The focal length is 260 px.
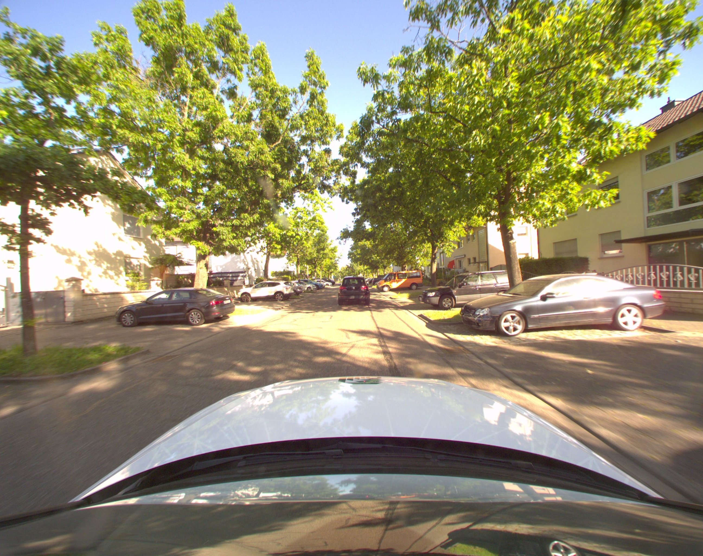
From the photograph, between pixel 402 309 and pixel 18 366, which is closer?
pixel 18 366

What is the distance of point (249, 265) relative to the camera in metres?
34.3

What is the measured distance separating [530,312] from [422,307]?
20.7 ft

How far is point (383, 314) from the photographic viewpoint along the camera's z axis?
10802 mm

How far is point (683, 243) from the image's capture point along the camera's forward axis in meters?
11.1

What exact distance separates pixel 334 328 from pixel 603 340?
625 cm

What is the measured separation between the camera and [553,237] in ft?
60.1

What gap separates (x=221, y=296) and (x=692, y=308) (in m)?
14.9

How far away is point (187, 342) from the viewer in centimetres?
725

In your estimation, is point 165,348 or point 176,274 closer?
point 165,348

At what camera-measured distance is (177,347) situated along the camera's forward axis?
6.79m

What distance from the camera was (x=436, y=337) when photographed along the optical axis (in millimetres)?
6649

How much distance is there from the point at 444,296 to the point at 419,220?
9.10 m

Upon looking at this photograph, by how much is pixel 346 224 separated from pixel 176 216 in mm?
21252

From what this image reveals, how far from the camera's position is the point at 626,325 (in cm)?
626

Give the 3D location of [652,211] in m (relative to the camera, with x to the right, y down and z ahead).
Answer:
(13.85, -2.99, 12.30)

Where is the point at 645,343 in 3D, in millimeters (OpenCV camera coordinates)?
(5447, 1237, 4955)

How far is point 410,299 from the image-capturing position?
17012mm

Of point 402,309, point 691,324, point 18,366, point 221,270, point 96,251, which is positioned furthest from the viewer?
point 221,270

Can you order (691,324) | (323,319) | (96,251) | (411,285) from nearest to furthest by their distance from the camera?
(691,324)
(323,319)
(96,251)
(411,285)

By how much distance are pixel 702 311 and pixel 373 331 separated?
28.0 ft

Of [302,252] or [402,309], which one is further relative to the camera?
[302,252]

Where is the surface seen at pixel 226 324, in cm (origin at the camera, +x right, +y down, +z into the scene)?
(-500, 183, 1015)
